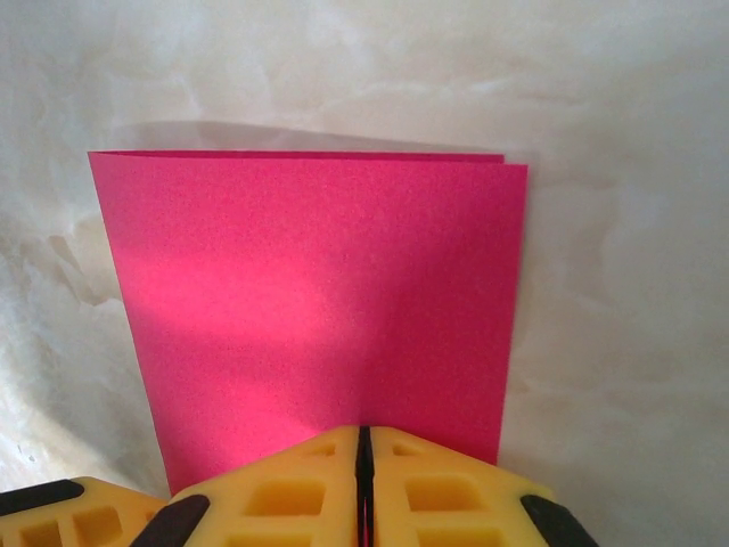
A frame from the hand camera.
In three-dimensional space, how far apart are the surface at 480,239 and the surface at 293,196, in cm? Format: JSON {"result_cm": 3.5}
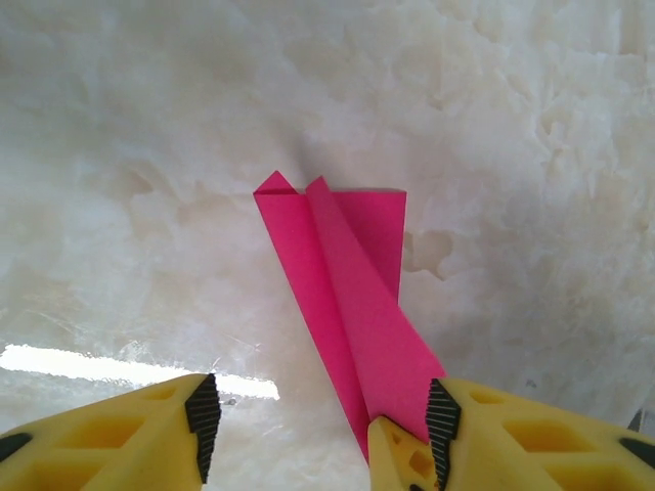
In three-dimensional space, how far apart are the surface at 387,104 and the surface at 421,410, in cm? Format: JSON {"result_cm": 14.1}
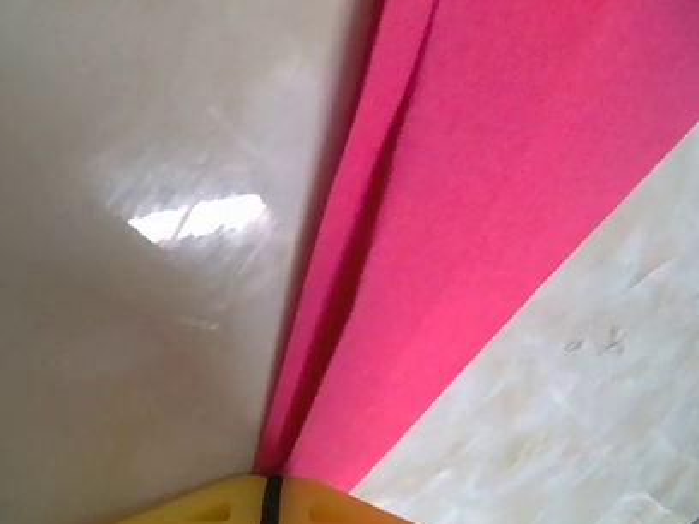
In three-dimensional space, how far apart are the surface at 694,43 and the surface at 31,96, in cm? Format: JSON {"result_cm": 10.1}
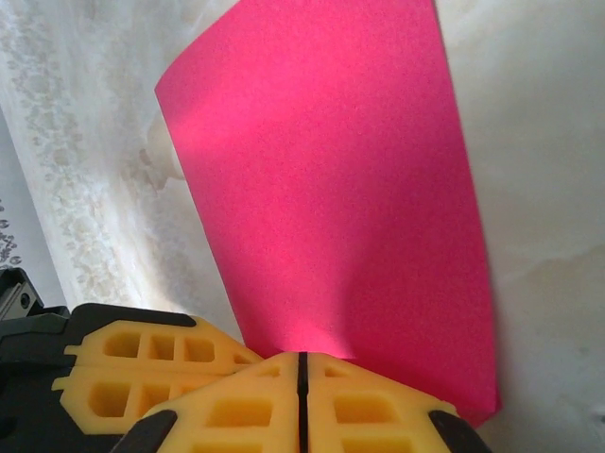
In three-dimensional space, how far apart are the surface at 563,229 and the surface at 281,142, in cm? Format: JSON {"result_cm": 6.5}
